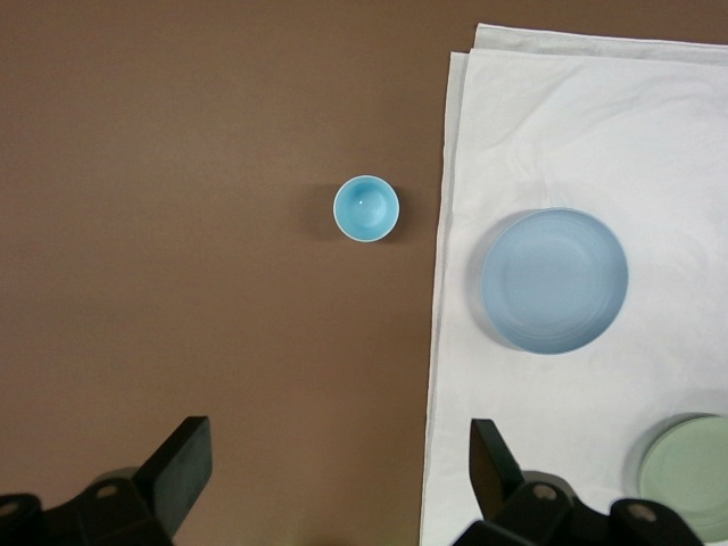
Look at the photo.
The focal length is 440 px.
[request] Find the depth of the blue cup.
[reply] 23.0 inches.
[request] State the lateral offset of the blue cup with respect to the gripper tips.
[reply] 0.2 inches right.
